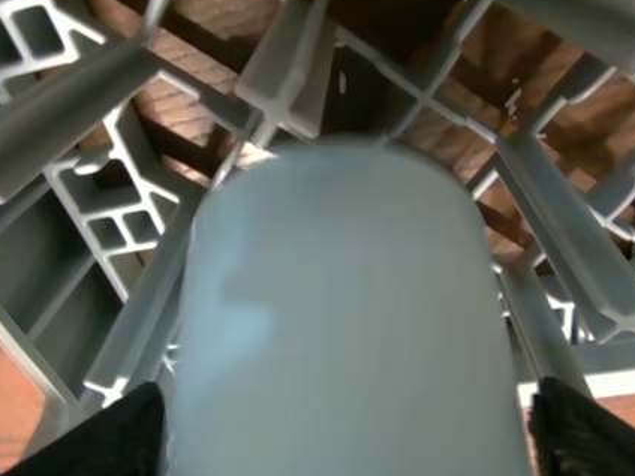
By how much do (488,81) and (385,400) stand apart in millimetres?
123

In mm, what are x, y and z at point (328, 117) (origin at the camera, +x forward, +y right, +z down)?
(164, 4, -41)

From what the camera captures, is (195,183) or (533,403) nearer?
(533,403)

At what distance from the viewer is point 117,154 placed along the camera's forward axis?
0.525 feet

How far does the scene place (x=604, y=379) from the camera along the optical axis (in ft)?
0.623

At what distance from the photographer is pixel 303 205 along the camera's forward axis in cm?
8.4

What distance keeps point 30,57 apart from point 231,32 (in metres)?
0.058

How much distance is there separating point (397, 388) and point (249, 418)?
23 mm

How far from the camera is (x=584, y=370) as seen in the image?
191 mm

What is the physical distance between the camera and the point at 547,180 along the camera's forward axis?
0.125 metres

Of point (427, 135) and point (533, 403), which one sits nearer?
point (533, 403)

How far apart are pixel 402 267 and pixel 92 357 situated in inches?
5.64

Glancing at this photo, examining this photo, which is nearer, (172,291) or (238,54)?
(172,291)

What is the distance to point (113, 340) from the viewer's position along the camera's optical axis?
115 millimetres

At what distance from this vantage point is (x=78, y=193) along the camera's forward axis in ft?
0.570

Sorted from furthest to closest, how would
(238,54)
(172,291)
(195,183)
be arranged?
(195,183)
(238,54)
(172,291)

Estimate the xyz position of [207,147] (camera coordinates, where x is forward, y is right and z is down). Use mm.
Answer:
(173, -38, -32)

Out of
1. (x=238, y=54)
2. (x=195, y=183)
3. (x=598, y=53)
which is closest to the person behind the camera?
(x=598, y=53)

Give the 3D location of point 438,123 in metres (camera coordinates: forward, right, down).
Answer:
(0.163, 0.041, -0.039)

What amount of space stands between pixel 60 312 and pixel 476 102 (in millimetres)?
157

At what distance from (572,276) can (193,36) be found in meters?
0.126

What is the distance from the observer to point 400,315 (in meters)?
0.076

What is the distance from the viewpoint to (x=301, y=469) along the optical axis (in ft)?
0.222
